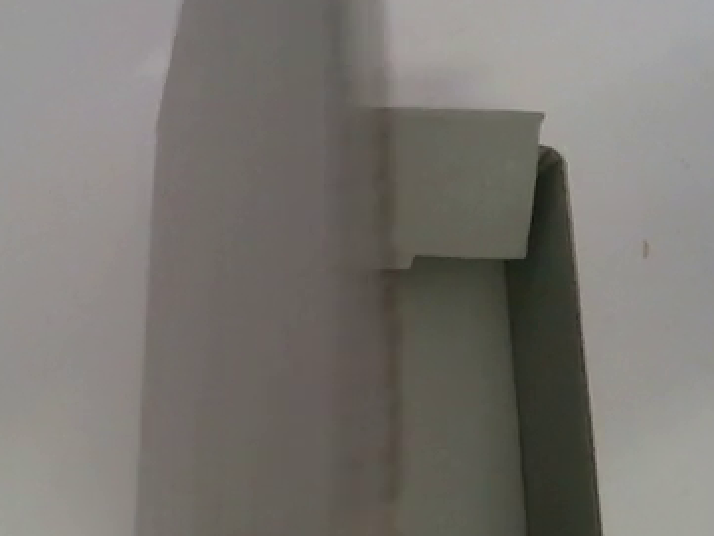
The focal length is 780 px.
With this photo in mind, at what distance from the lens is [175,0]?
0.272 metres

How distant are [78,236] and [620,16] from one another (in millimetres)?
207

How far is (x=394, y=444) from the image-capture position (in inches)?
8.63

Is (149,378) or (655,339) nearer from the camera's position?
(149,378)

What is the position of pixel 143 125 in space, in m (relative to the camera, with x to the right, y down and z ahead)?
(-0.070, -0.046, 0.253)

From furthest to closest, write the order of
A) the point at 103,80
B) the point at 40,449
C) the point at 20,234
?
the point at 103,80 → the point at 20,234 → the point at 40,449

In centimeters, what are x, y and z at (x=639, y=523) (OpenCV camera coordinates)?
(8.3, 7.5, 22.8)

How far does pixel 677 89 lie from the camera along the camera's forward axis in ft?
0.934

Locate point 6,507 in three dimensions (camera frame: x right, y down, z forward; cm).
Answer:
(-9.7, 6.6, 20.6)

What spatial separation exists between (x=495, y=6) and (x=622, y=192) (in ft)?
0.267

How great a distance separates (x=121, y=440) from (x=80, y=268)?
55 millimetres

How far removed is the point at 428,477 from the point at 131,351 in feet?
0.311

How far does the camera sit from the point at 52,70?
25.6cm

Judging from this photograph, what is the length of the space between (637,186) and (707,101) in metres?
0.046

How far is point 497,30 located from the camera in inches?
11.18

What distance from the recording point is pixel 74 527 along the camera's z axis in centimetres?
20.7

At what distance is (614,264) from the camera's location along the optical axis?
0.844 ft

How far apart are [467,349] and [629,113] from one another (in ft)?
0.353

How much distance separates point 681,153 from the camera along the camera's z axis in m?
0.276

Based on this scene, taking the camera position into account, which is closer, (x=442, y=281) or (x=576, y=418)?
(x=576, y=418)

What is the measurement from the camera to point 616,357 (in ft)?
0.807

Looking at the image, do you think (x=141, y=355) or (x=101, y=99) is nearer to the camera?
(x=141, y=355)

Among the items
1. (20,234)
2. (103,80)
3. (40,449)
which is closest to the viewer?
(40,449)
